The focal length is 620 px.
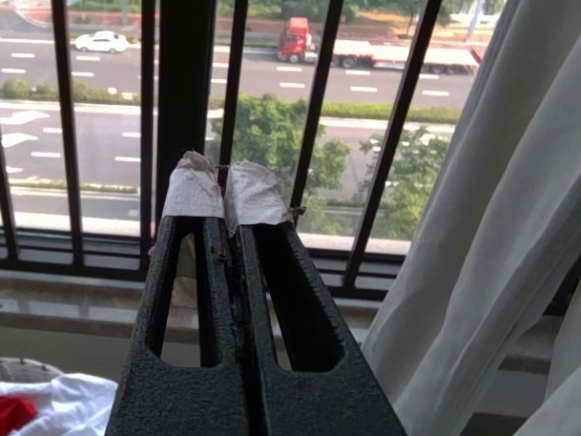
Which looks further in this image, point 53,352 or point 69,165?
point 53,352

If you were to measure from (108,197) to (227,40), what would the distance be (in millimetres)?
395

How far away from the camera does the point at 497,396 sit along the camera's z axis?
133.7 centimetres

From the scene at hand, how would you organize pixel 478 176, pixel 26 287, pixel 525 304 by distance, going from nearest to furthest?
1. pixel 525 304
2. pixel 478 176
3. pixel 26 287

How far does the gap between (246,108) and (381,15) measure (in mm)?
245

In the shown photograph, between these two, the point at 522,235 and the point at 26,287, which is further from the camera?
the point at 26,287

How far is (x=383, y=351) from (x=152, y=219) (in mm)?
579

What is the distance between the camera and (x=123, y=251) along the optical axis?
47.56 inches

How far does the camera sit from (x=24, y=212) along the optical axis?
1.144m

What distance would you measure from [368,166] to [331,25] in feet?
0.938

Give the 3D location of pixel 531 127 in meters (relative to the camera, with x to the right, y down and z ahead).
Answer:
(0.173, -0.067, 0.498)

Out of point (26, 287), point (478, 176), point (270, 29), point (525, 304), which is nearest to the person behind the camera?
point (525, 304)

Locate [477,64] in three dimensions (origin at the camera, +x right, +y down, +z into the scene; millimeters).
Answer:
(272, -230, 994)

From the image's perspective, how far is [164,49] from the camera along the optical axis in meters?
0.930

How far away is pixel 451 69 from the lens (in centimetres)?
99.5

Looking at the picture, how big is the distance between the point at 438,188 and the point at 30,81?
664mm

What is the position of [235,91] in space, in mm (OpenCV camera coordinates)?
(-87, -196, 961)

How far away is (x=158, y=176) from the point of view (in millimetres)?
1082

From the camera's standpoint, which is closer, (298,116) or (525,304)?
(525,304)

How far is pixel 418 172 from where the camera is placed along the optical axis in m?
1.130

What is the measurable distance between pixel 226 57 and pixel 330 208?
35.6 cm

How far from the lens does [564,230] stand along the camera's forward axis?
467mm

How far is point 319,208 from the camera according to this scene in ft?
3.852
